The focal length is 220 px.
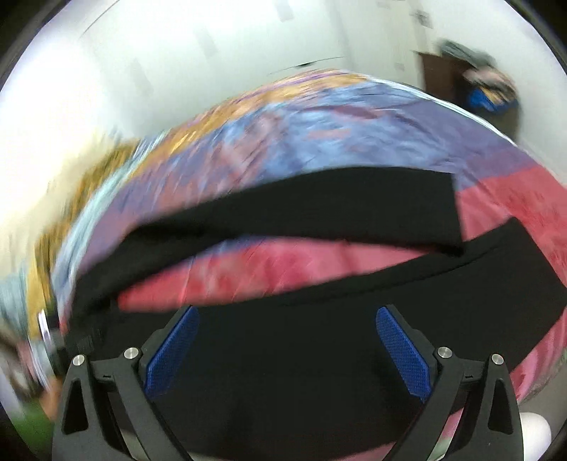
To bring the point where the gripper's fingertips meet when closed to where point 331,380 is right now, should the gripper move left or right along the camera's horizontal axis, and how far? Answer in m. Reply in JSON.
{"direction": "right", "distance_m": 0.031}

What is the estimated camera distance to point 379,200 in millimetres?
244

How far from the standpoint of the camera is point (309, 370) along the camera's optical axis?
14.9cm

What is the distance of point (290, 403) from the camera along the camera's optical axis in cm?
13.2

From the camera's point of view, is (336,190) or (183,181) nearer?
(336,190)

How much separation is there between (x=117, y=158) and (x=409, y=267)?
65.52 inches

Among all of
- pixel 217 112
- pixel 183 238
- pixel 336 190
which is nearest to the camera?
pixel 336 190

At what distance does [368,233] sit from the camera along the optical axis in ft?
0.720

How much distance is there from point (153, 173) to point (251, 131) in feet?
1.451

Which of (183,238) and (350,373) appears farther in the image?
(183,238)

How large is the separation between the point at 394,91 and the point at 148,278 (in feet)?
2.576

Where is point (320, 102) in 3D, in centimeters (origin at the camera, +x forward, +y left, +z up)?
(54.5, -9.6, 41.9)

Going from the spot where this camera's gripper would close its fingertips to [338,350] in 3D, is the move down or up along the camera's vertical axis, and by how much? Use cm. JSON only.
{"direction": "down", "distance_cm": 4.6}

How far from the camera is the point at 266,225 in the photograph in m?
0.270

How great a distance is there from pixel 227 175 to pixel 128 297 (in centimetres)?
30.9

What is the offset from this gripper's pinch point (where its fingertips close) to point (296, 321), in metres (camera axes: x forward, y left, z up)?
(0.054, -0.006, -0.031)

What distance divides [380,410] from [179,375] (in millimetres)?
186

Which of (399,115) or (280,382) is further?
(399,115)

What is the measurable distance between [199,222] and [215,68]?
216.4 centimetres

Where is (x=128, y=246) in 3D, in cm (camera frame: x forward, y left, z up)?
(39.3, 35.6, -0.5)

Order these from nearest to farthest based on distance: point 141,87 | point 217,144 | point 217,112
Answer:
point 217,144
point 217,112
point 141,87

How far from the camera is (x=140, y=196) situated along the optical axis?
58.4 cm

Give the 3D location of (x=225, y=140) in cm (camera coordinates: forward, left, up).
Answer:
(58.7, 18.7, 31.3)

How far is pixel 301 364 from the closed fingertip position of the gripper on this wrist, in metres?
0.065

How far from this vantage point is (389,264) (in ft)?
0.633

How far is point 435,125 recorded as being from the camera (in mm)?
313

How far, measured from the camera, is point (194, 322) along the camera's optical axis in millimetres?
107
